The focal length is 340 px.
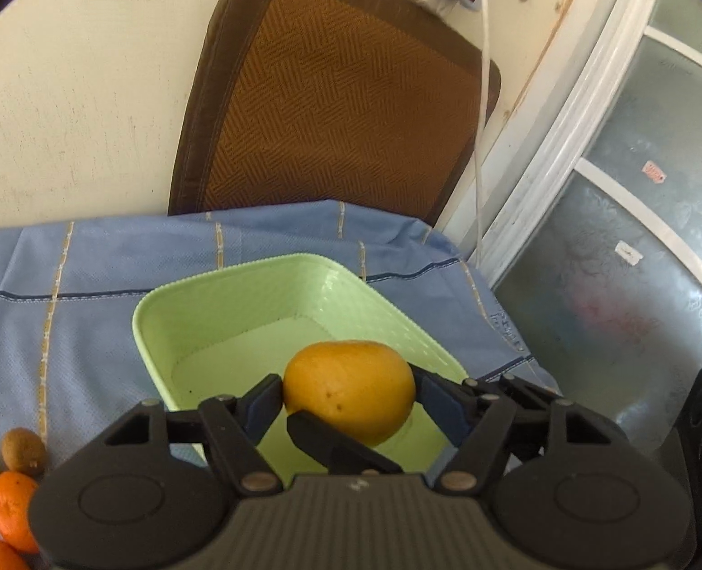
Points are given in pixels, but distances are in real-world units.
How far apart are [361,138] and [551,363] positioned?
0.418m

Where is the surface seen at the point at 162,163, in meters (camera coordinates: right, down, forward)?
(-0.184, -0.120, 0.277)

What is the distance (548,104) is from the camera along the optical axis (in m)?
0.393

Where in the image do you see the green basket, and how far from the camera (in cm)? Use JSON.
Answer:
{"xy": [242, 290], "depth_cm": 23.1}

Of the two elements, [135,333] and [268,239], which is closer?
[135,333]

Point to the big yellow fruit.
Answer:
(350, 389)

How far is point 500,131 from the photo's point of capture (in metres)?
0.456

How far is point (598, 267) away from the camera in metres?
0.370

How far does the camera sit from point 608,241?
35.3 centimetres

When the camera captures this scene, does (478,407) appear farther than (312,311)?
No

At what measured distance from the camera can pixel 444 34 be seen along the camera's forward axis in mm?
282

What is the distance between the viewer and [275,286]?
0.829 ft

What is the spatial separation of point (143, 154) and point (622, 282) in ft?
1.890

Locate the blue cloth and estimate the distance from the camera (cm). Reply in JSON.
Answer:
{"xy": [79, 281], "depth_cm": 21.4}

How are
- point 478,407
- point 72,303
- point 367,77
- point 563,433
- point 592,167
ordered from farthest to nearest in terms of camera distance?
point 592,167 > point 367,77 > point 72,303 > point 478,407 > point 563,433

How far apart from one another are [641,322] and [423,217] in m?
0.355

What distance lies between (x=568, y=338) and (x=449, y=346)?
235mm

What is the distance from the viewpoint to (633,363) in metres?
0.328

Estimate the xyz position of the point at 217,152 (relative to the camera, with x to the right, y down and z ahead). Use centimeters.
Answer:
(-12.5, -12.6, 28.3)

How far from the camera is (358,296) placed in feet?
0.867
